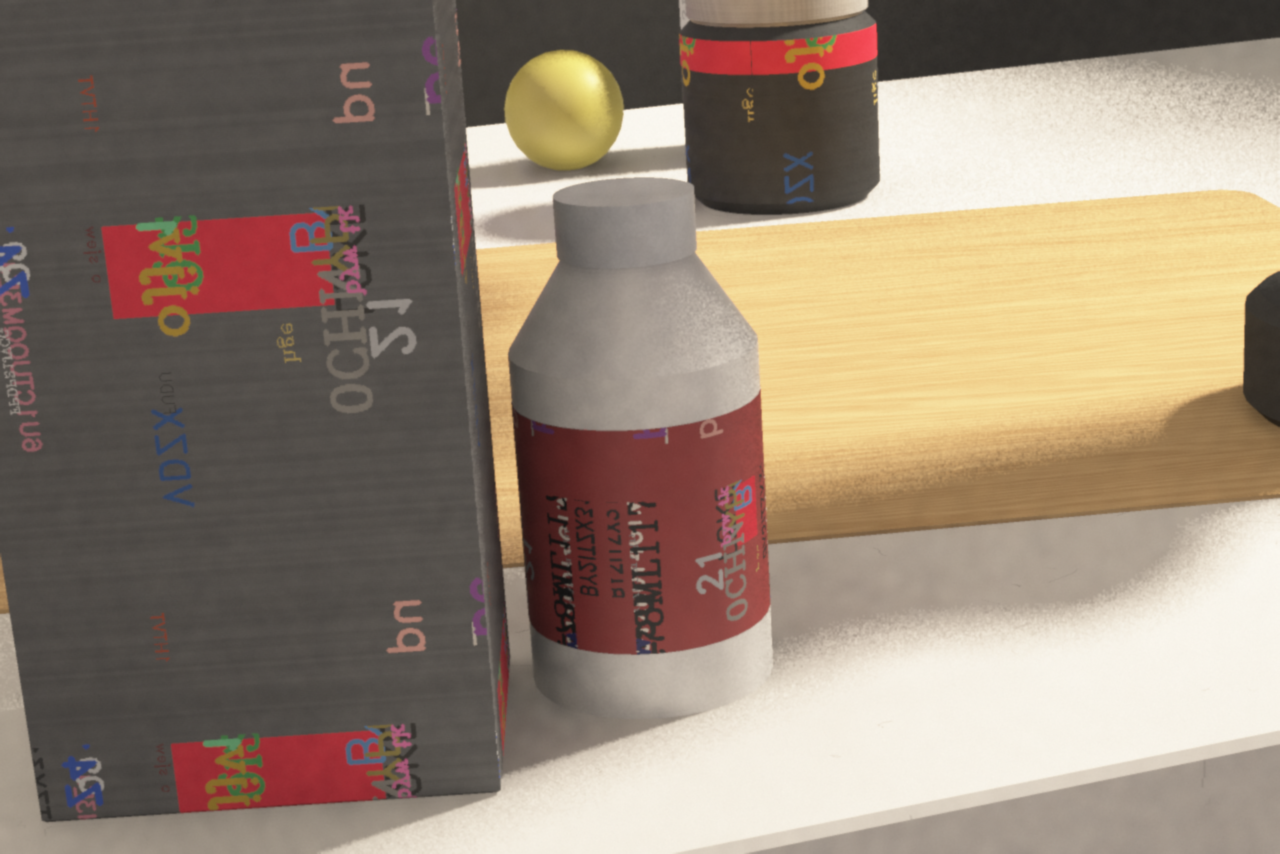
What's the distance between the ball at (564, 110) and the spot at (1250, 84)?
39.0 cm
What's the distance between the bottle at (640, 464) and the spot at (658, 522)?
1.3 cm
What's the distance between the jar at (780, 104) and the spot at (129, 321)?
54.9 cm
What's the distance between the spot at (602, 706) and the spot at (503, 122)?
88.9 cm
